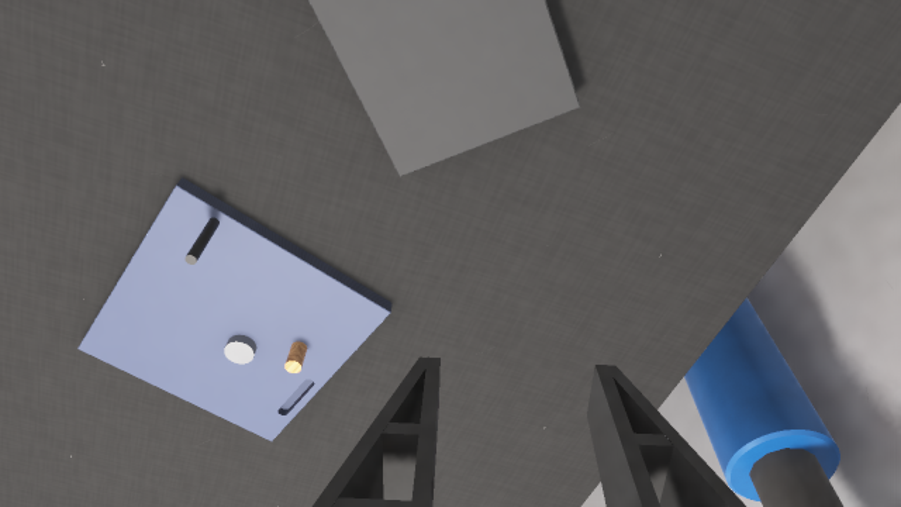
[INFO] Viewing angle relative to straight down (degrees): 33°
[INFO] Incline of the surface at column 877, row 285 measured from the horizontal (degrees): 90°
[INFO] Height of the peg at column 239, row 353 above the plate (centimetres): 0.8 centimeters
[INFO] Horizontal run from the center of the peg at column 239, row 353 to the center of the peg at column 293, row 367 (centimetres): 4.2 centimeters
